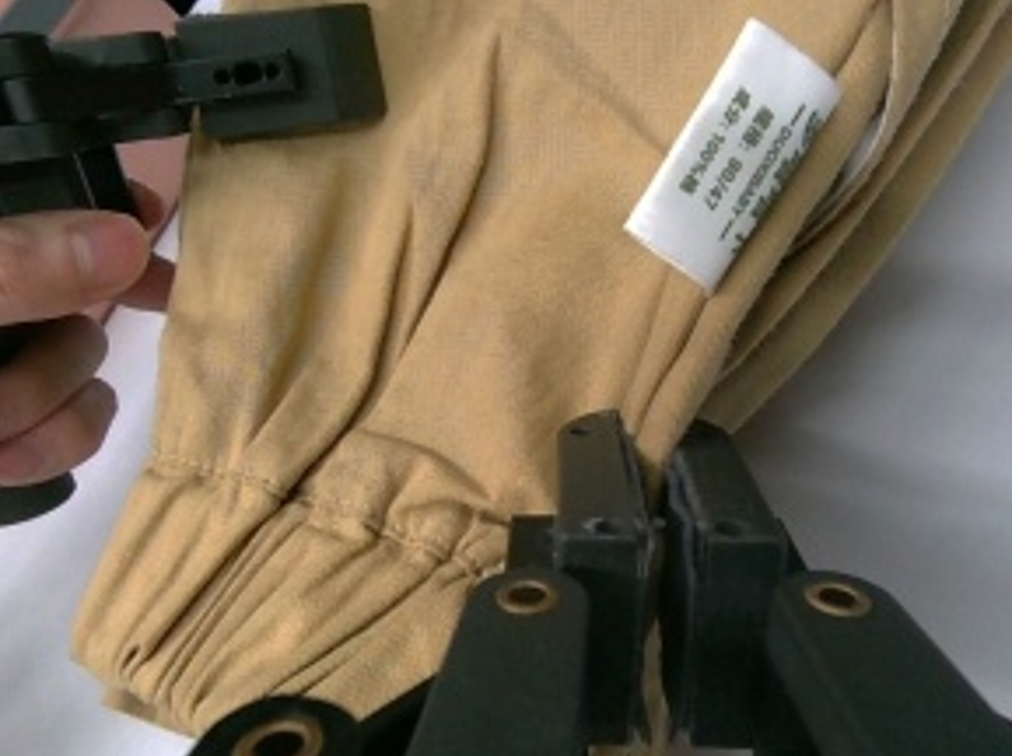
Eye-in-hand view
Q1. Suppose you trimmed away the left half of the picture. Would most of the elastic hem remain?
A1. no

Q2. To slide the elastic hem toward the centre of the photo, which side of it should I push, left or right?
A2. left

